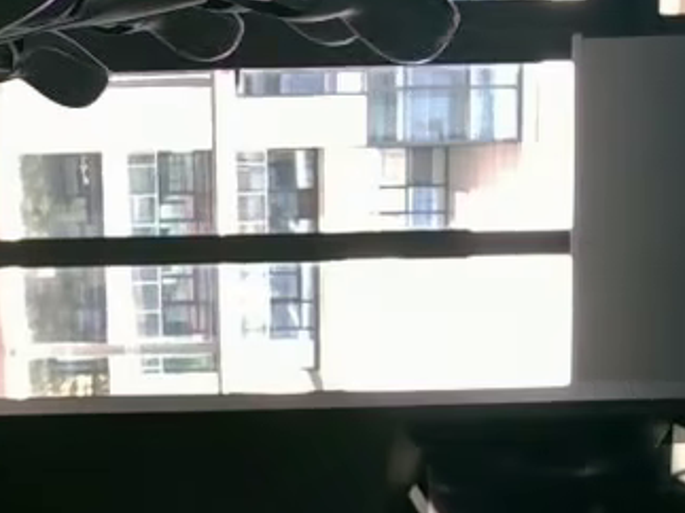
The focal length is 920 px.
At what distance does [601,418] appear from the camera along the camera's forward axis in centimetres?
41.2

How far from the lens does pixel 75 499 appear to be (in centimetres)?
38.3

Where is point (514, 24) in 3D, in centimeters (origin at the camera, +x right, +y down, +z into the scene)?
(44.4, -61.8, 255.2)

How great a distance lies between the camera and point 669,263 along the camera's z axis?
2.428 metres

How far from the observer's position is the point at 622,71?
242.5 cm

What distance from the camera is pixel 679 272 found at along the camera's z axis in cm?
242.7

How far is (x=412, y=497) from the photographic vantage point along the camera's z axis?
400mm

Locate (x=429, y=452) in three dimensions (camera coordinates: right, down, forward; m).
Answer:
(0.036, 0.084, 0.401)

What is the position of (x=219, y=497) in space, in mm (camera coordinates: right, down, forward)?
(-54, 104, 390)

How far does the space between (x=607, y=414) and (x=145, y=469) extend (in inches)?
7.89

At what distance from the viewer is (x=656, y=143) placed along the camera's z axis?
2426 mm

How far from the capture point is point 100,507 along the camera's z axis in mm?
384

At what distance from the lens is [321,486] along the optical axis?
0.395 meters
